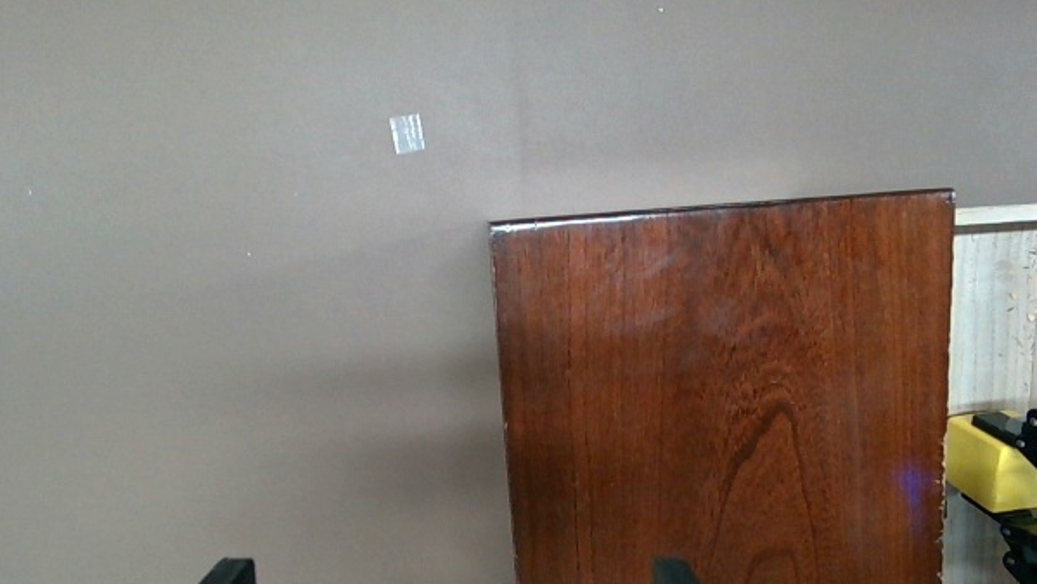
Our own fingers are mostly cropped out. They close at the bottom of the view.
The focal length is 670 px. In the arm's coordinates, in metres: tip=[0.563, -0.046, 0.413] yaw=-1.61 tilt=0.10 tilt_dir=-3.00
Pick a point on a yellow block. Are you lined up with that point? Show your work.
Yellow block: pixel (991, 472)
Going straight down, the gripper lands at: (477, 312)
Gap right in the picture ~ 0.336 m
Gap up in the picture ~ -0.089 m
Picture right, in the arm's axes = (cos(yaw), sin(yaw)) = (cos(-1.61), sin(-1.61)) = (-0.039, -0.999)
Picture up, in the arm's axes = (-sin(yaw), cos(yaw)) = (0.999, -0.039)
Move = gap right * picture right + gap up * picture up = 0.336 * (-0.039, -0.999) + (-0.089) * (0.999, -0.039) = (-0.102, -0.332) m
Target = tip + move = (0.563, -0.046) + (-0.102, -0.332) = (0.461, -0.378) m
Distance to move = sqrt((-0.102)**2 + (-0.332)**2) = 0.347 m
Lined up (within 0.02 m)? 0.347 >= 0.02, so no
